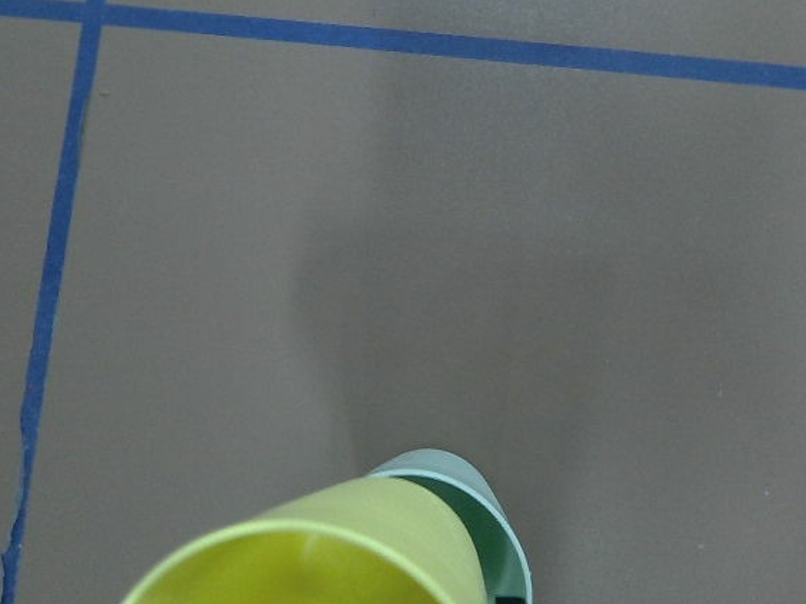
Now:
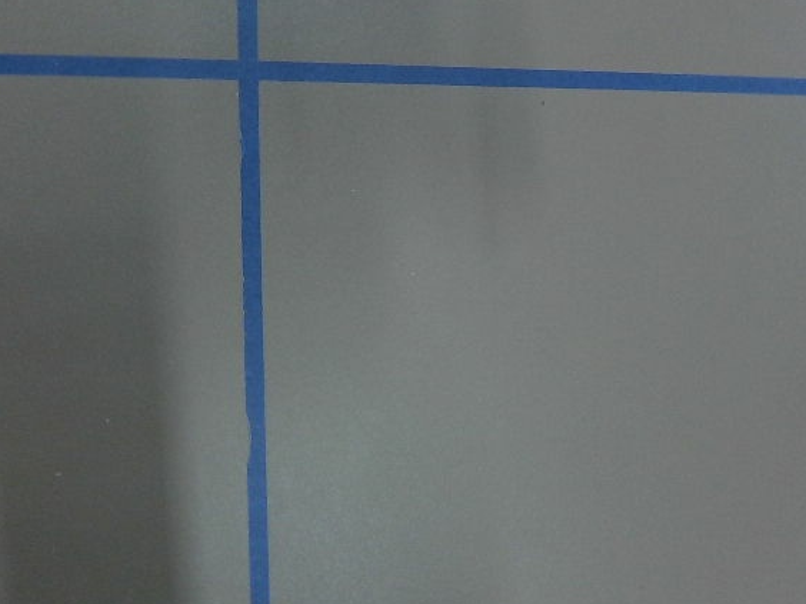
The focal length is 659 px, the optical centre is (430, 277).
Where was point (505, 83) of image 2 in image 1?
out of view
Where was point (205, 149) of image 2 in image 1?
out of view
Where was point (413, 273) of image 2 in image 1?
out of view
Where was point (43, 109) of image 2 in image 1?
[743, 123]
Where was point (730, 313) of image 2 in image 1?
out of view
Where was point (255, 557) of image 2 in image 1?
out of view
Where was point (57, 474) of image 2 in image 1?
[698, 544]
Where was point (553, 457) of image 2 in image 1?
out of view
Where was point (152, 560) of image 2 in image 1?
out of view
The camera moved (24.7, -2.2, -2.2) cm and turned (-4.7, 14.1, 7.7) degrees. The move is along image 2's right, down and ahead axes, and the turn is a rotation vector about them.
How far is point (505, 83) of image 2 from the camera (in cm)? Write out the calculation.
In image 1: out of view, so can't triangulate
Depth by eye ≈ 37.1 cm
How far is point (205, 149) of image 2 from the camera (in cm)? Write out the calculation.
In image 1: out of view, so can't triangulate
Depth by eye ≈ 34.4 cm
